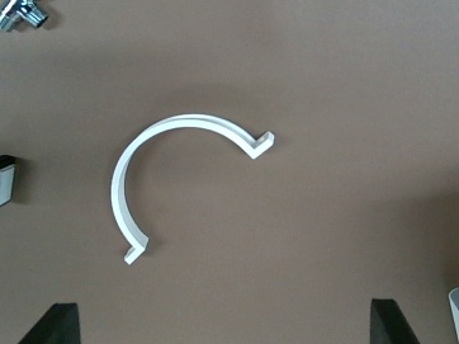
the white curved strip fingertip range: 323 millimeters.
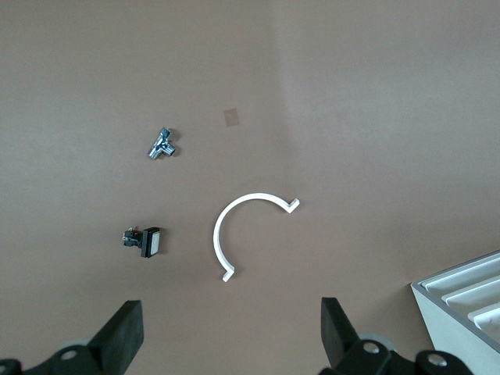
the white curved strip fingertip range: 388 millimeters.
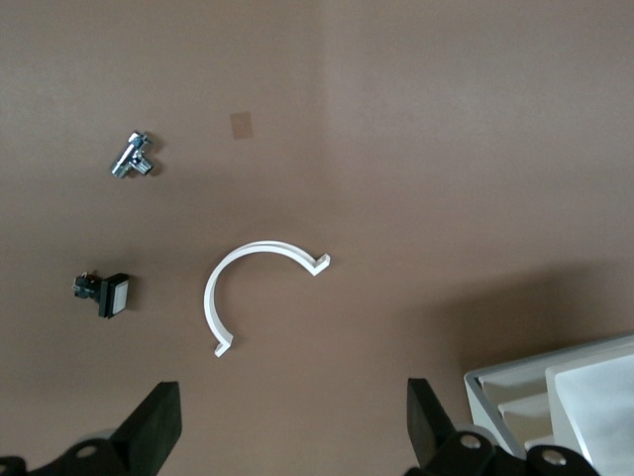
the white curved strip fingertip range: 326 millimeters.
